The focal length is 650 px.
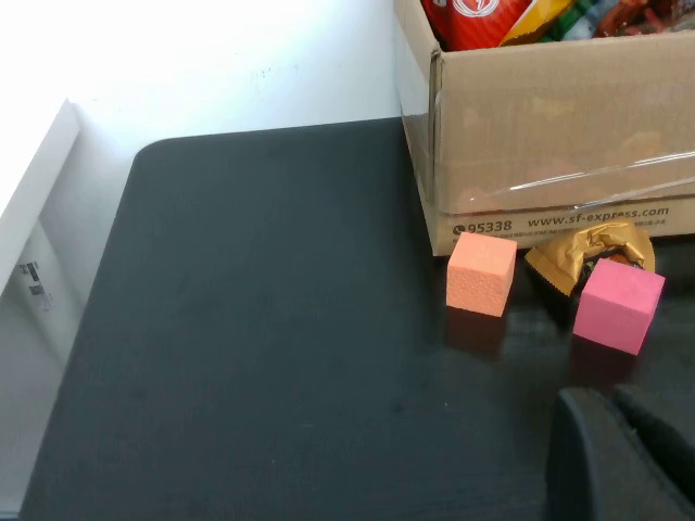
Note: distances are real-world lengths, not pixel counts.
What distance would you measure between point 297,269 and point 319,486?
188 millimetres

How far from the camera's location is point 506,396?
1.295ft

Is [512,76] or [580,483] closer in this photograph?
[580,483]

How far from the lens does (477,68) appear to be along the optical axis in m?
0.386

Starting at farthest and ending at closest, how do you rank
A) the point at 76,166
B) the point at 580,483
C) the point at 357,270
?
the point at 76,166
the point at 357,270
the point at 580,483

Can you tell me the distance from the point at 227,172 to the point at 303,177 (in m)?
0.075

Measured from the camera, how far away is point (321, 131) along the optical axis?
2.184ft

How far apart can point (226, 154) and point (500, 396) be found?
376 millimetres

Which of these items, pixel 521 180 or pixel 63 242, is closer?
pixel 521 180

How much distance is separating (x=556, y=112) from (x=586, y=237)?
0.091 m

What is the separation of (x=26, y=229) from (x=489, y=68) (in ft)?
1.272

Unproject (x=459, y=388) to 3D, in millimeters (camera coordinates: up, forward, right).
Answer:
(-73, 402, 71)

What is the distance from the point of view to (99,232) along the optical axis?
745 mm

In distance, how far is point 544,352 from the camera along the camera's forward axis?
1.374 feet

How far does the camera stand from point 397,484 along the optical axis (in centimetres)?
35.5

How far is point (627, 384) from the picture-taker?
0.394 metres

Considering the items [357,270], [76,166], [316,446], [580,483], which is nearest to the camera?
[580,483]

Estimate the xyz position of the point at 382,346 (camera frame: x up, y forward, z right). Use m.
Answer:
(-0.052, 0.433, 0.026)

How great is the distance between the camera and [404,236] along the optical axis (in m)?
0.524

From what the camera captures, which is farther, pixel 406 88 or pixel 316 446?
pixel 406 88

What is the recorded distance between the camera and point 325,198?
57.5cm

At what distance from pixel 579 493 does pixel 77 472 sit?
34.6cm

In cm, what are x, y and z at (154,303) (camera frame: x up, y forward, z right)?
(-2.6, 48.5, -13.9)
